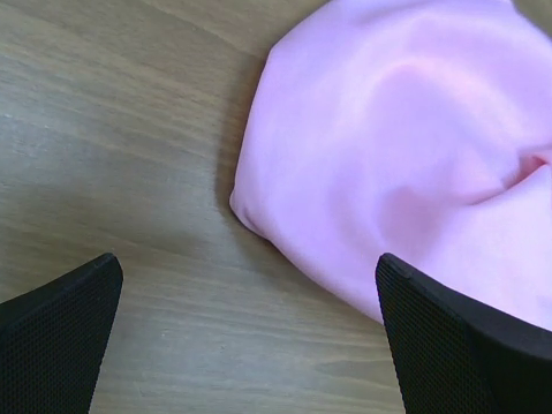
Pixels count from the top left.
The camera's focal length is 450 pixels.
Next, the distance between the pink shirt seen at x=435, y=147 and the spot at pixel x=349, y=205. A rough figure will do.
68 mm

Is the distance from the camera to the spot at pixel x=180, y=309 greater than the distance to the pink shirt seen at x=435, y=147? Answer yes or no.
no

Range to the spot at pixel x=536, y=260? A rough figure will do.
238 mm

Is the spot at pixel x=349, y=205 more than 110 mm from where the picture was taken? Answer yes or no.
yes

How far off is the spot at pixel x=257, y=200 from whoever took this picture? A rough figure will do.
211 mm

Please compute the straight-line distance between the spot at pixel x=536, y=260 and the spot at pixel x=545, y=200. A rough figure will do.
40 mm

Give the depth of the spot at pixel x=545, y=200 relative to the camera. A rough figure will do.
256 mm

